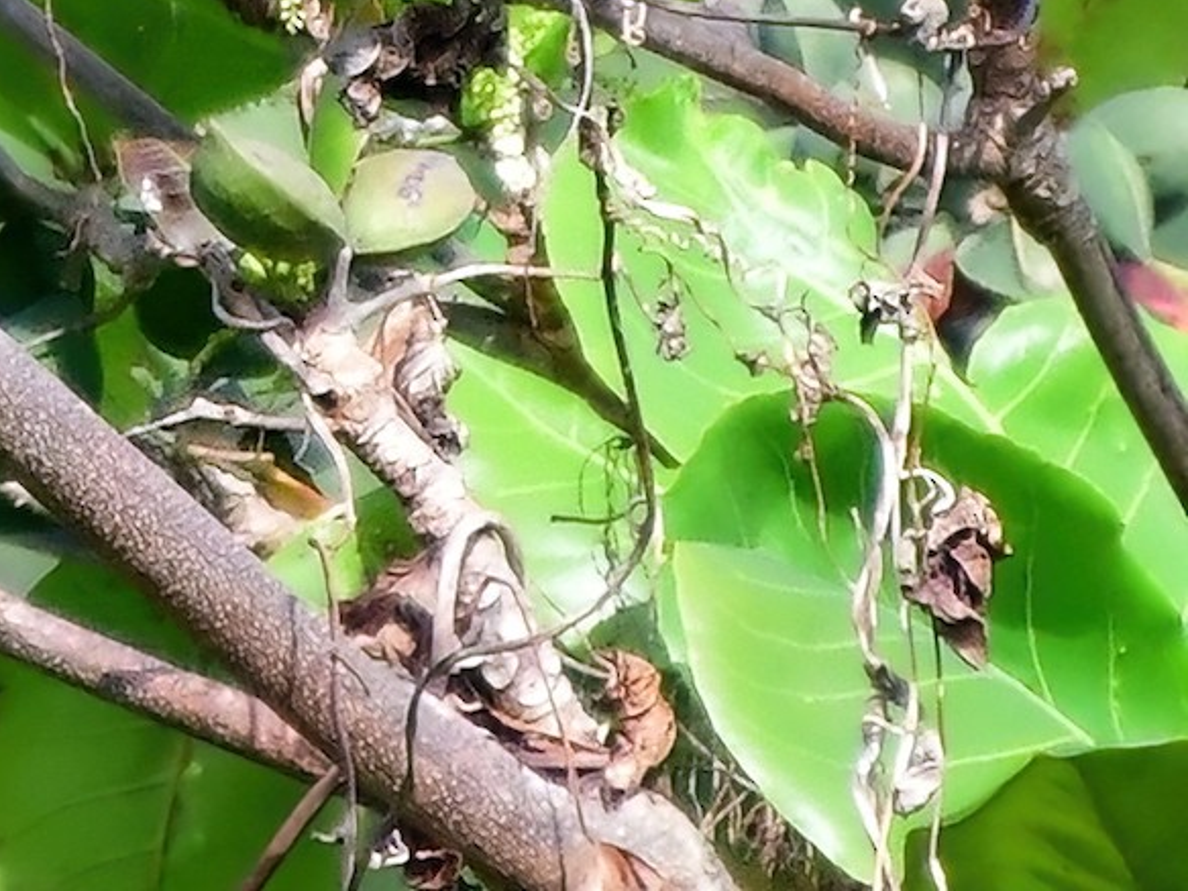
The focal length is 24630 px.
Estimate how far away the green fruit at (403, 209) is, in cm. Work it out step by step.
Edge pixels: (342, 202), (481, 202)
Physical span ≈ 3.5 cm
Apparent span = 481 − 342 = 139 px
Distance from the camera = focal length × physical span / apparent span = 24630 × 3.5 / 139 = 620.2 cm
